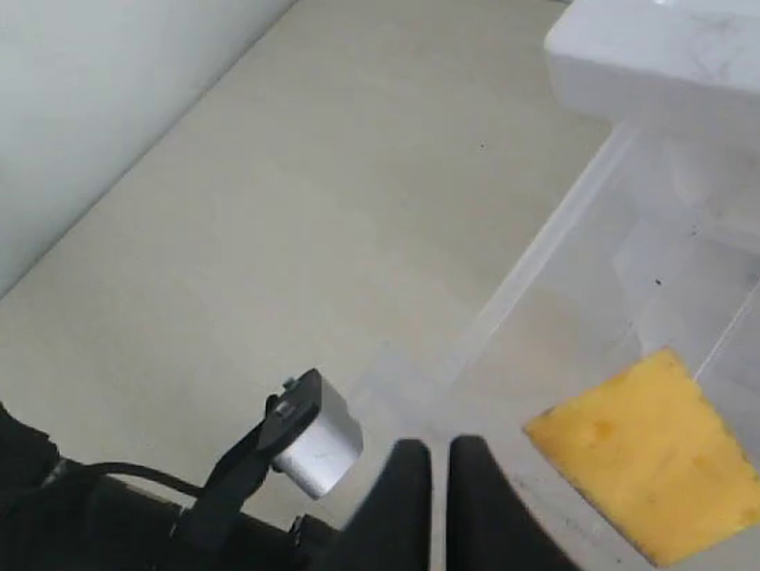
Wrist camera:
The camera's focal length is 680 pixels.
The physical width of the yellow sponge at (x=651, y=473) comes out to 1.3 in.
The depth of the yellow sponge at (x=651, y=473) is 5.9 in.
